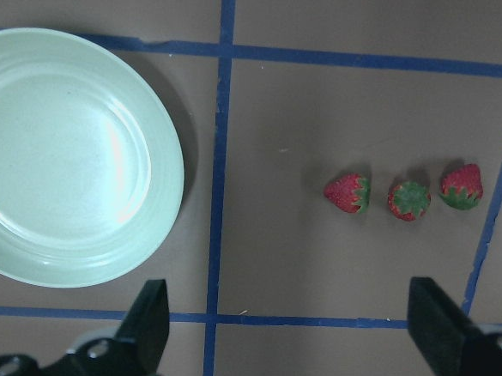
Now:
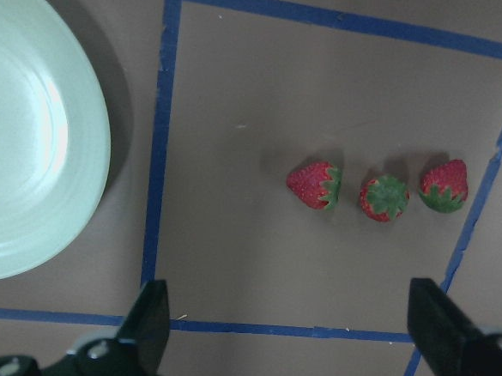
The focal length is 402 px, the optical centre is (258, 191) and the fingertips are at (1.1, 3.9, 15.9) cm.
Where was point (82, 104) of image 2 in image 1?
[160, 142]
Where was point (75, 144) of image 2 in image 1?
[155, 174]
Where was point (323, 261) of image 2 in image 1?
[361, 258]
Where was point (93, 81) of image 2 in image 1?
[169, 125]
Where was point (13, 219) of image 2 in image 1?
[108, 235]
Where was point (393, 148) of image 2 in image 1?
[413, 158]
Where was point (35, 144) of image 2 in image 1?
[124, 177]
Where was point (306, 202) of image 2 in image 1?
[342, 207]
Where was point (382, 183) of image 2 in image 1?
[405, 187]
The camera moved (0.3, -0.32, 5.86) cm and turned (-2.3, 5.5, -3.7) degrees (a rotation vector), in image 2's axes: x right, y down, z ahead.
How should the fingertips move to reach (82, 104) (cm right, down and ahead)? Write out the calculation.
In image 1: (160, 142)
Lens distortion: small
With the camera's turn undone = (160, 142) rotated by (2.3, -5.5, 3.7) degrees = (121, 116)
Shift in x = 121 - 82 = 39 px
Pixels from centre = 121 - 258 = -137 px
Depth = (focal length * move right - pixels from centre * move ahead) / shift = (402 * 0.3 - (-137) * 5.86) / 39 = (120.6 - (-802.82)) / 39 = 923.42 / 39 = 23.7 cm
Right of the camera = (x - centre x) * depth / focal length = (82 - 258) * 23.7 / 402 = -10.4 cm
Down from the camera = (y - centre y) * depth / focal length = (104 - 191) * 23.7 / 402 = -5.1 cm
From the fingertips = (right, down, depth) - fingertips = (-10.4, -5.1, 23.7) - (1.1, 3.9, 15.9) = (-11.5, -9.0, 7.8) cm
Would closing now pinch that exact spot? no
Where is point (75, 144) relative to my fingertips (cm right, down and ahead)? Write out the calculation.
In image 1: (155, 174)
Lens distortion: small
With the camera's turn undone = (155, 174) rotated by (2.3, -5.5, 3.7) degrees = (114, 149)
Shift in x = 114 - 75 = 39 px
Pixels from centre = 114 - 258 = -144 px
Depth = (focal length * move right - pixels from centre * move ahead) / shift = (402 * 0.3 - (-144) * 5.86) / 39 = (120.6 - (-843.84)) / 39 = 964.44 / 39 = 24.7 cm
Right of the camera = (x - centre x) * depth / focal length = (75 - 258) * 24.7 / 402 = -11.2 cm
Down from the camera = (y - centre y) * depth / focal length = (144 - 191) * 24.7 / 402 = -2.9 cm
From the fingertips = (right, down, depth) - fingertips = (-11.2, -2.9, 24.7) - (1.1, 3.9, 15.9) = (-12.3, -6.8, 8.8) cm
Would closing now pinch that exact spot? no
